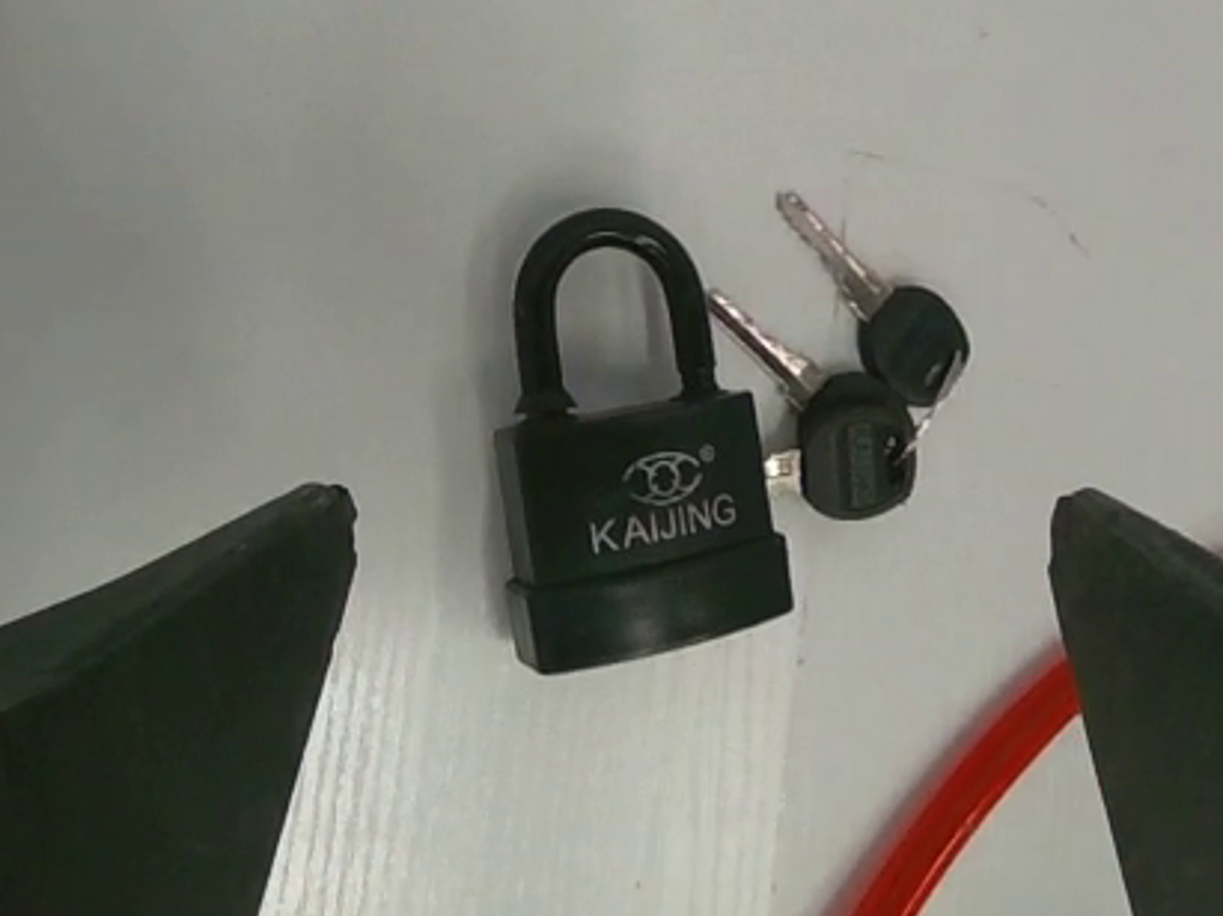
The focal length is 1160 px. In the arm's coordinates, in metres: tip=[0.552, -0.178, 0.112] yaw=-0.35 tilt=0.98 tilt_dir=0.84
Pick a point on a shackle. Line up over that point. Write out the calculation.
Shackle: at (608, 227)
Where the gripper would land: (499, 469)
Gap right in the picture ≈ 0.023 m
Gap up in the picture ≈ 0.048 m
Picture right, in the arm's axes = (cos(yaw), sin(yaw)) = (cos(-0.35), sin(-0.35)) = (0.939, -0.343)
Picture up, in the arm's axes = (-sin(yaw), cos(yaw)) = (0.343, 0.939)
Move = gap right × picture right + gap up × picture up = 0.023 × (0.939, -0.343) + 0.048 × (0.343, 0.939) = (0.038, 0.037) m
Target = tip + move = (0.552, -0.178) + (0.038, 0.037) = (0.590, -0.141) m
Distance to move = √(0.038² + 0.037²) = 0.053 m
Lined up before moving (within 0.02 m)? 0.053 ≥ 0.02, so no
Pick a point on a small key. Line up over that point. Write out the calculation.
Small key: at (912, 340)
Where the gripper would land: (499, 469)
Gap right in the picture ≈ 0.103 m
Gap up in the picture ≈ 0.026 m
Picture right, in the arm's axes = (cos(yaw), sin(yaw)) = (cos(-0.35), sin(-0.35)) = (0.939, -0.343)
Picture up, in the arm's axes = (-sin(yaw), cos(yaw)) = (0.343, 0.939)
Move = gap right × picture right + gap up × picture up = 0.103 × (0.939, -0.343) + 0.026 × (0.343, 0.939) = (0.106, -0.011) m
Target = tip + move = (0.552, -0.178) + (0.106, -0.011) = (0.658, -0.189) m
Distance to move = √(0.106² + (-0.011)²) = 0.107 m
Lined up before moving (within 0.02 m)? 0.107 ≥ 0.02, so no
